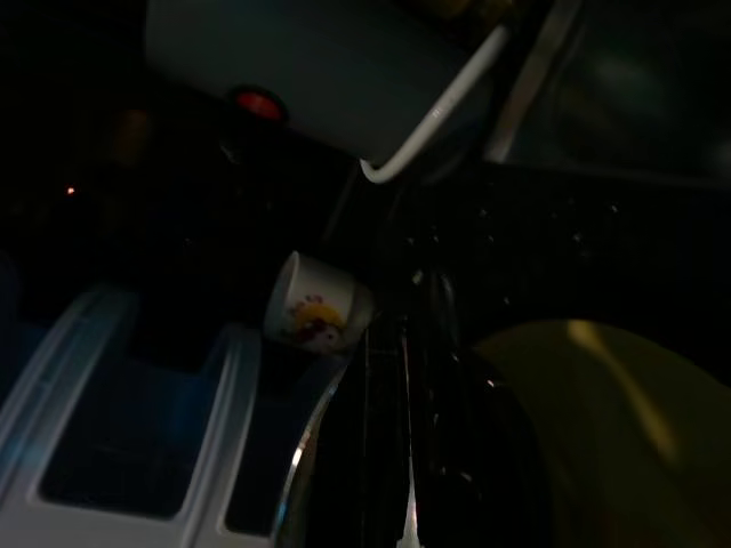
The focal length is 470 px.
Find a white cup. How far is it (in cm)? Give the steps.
Pixel: (318, 308)
Edges: (303, 348), (336, 269)
Apparent size = √((336 - 303)² + (348 - 269)²) = 86 px
Physical size ≈ 7.8 cm
Distance from the camera = focal length × physical size / apparent size = 470 × 7.8 / 86 = 42.6 cm
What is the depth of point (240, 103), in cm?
35.3
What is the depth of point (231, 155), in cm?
45.4
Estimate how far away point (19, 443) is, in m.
0.256
